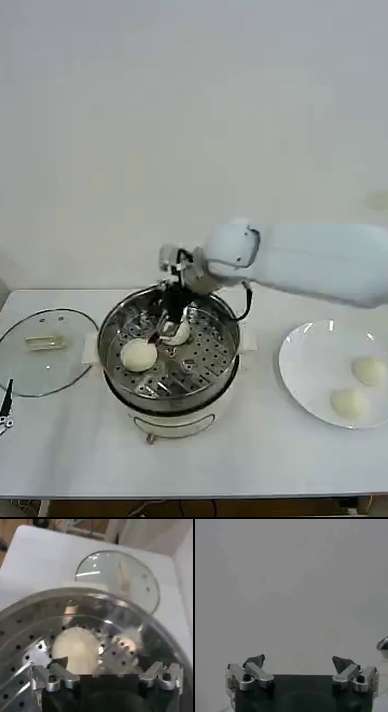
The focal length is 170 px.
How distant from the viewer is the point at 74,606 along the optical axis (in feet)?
0.917

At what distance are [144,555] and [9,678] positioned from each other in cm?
60.9

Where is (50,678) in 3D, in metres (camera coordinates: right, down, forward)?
(-0.033, 0.046, 0.124)

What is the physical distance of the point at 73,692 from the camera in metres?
0.116

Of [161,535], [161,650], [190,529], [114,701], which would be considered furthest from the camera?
[161,535]

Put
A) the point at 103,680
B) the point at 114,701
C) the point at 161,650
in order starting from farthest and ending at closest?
the point at 161,650
the point at 103,680
the point at 114,701

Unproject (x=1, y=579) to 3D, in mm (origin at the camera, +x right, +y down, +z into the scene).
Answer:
(-274, -102, 491)

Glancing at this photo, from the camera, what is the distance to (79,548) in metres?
0.615

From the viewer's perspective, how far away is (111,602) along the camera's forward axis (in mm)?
258

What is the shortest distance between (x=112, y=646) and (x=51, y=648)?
10.0 cm

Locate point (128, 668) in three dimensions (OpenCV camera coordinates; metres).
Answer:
(0.051, 0.085, 0.276)

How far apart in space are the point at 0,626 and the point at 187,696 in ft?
0.799

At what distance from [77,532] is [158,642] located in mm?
1565

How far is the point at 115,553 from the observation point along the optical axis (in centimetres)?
63.3

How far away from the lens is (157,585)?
0.591 meters

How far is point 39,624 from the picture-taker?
0.279 metres

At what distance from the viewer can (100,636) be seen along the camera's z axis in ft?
0.969

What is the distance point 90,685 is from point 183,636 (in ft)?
1.549

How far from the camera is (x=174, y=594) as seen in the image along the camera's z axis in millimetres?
589

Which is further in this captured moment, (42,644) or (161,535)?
(161,535)

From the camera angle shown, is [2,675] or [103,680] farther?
[2,675]

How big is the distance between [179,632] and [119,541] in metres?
1.180
